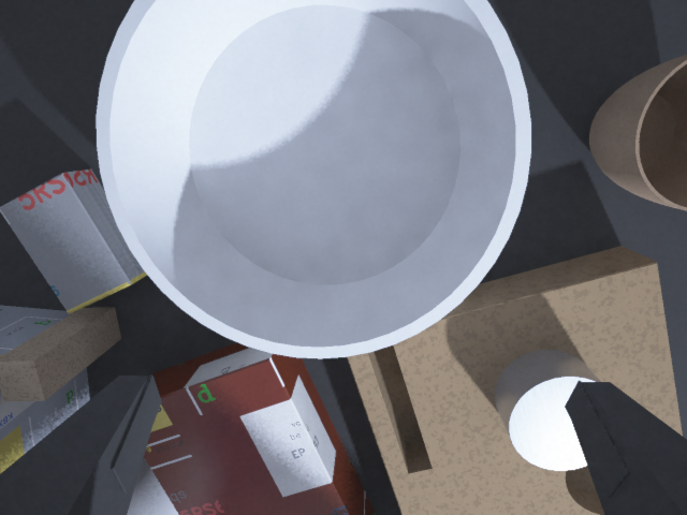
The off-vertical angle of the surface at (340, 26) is 90°.
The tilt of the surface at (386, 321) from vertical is 5°.
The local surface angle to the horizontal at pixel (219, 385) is 0°.
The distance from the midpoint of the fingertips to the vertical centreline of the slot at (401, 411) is 59 mm.
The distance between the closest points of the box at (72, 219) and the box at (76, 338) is 4 mm.
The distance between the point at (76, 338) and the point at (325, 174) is 131 mm.
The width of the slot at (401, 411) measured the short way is 12 mm.
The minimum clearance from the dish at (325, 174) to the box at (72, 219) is 28 mm.
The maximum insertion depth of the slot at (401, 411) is 20 mm.
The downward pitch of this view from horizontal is 74°.
